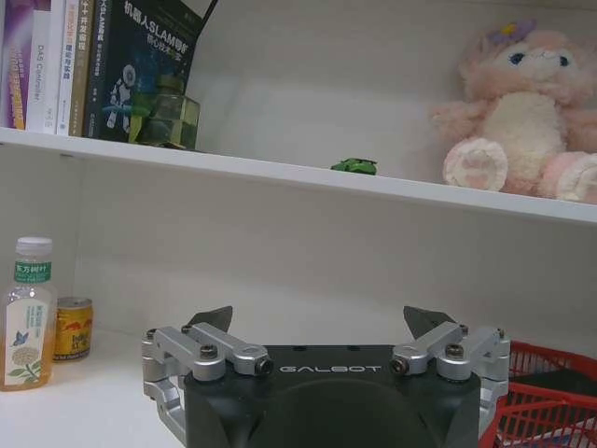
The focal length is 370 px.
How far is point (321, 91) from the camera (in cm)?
63.5
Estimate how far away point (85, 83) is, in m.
0.490
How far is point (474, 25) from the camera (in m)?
0.595
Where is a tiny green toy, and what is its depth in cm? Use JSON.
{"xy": [354, 166], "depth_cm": 45.2}
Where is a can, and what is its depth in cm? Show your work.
Position in the image: (74, 328)
Edge pixels: (72, 359), (75, 297)
Size in the image = sqrt((75 - 72)^2 + (359 - 297)^2) = 62 px
Actual size: about 9.7 cm
Distance = focal length * actual size / size in the image = 370 * 9.7 / 62 = 57.9 cm
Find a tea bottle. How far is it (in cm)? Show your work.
Position in the image: (23, 312)
Edge pixels: (24, 389), (34, 237)
Size in the image = sqrt((34 - 24)^2 + (389 - 237)^2) = 152 px
Actual size: about 20.4 cm
Distance = focal length * actual size / size in the image = 370 * 20.4 / 152 = 49.7 cm
